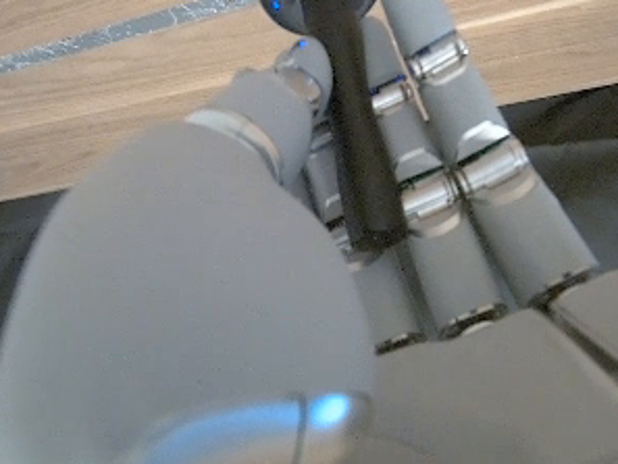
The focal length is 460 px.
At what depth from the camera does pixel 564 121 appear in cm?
53.0

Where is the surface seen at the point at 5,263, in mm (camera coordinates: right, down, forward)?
(-454, 44, 724)

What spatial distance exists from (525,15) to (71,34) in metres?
0.371

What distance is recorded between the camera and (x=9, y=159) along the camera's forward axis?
22.98 inches

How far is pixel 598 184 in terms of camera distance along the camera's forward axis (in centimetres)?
49.1

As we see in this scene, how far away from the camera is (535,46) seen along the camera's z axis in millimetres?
434

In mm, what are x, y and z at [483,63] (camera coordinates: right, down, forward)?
(176, -155, 456)

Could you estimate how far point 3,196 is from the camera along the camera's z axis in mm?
708

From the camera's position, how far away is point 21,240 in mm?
721

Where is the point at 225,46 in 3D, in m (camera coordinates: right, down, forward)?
(-0.070, -0.146, 0.404)

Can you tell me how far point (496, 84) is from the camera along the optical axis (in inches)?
19.43

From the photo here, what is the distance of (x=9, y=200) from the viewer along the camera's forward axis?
2.409 ft

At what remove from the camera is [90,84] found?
1.452 feet
